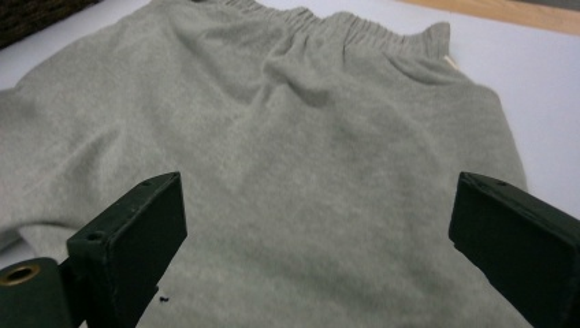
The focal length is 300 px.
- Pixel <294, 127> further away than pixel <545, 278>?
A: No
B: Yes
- B
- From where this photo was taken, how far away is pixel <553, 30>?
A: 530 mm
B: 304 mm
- B
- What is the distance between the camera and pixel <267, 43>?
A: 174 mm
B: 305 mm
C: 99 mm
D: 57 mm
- B
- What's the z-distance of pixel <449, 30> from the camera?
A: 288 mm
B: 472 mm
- A
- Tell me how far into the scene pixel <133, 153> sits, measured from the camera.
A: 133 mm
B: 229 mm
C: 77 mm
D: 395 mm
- B
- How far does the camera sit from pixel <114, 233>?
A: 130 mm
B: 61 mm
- B
